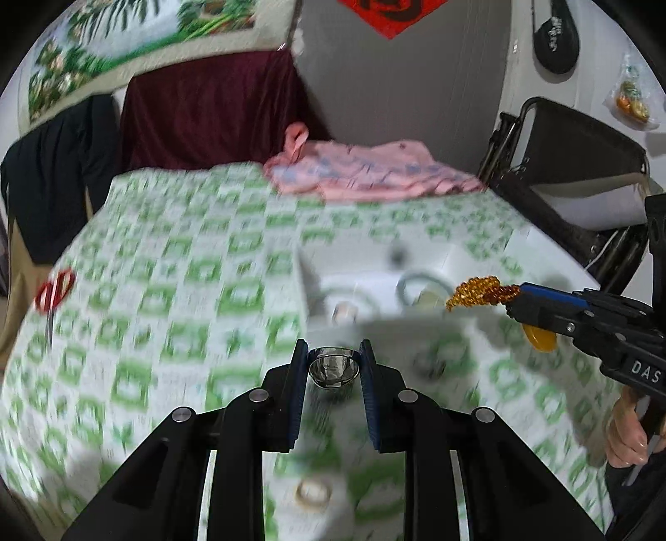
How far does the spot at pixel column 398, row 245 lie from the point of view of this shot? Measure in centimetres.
That's 25.6 centimetres.
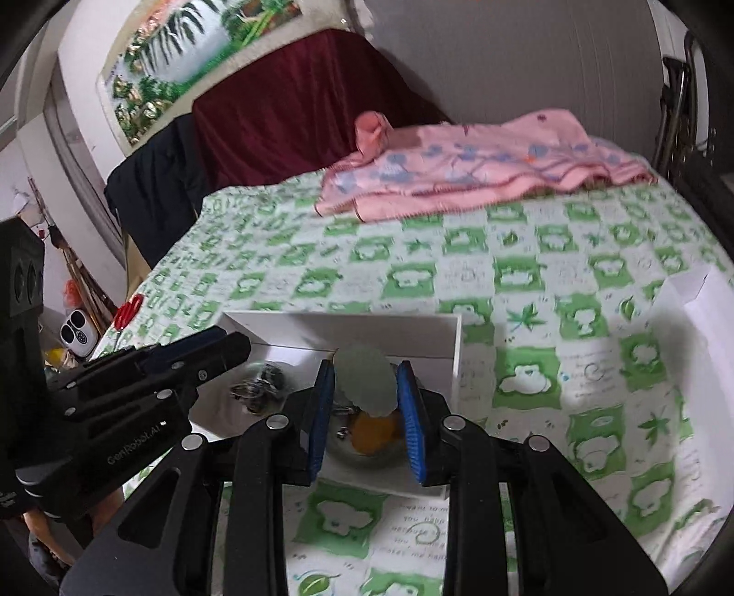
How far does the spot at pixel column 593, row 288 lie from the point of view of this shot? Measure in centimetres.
That's 17.1 centimetres.
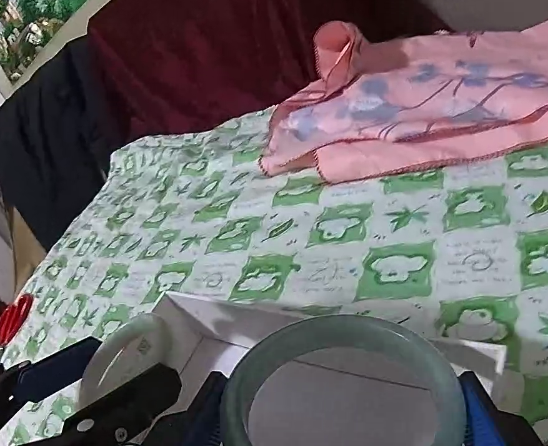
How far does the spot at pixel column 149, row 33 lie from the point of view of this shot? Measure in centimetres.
That's 53.6 centimetres.
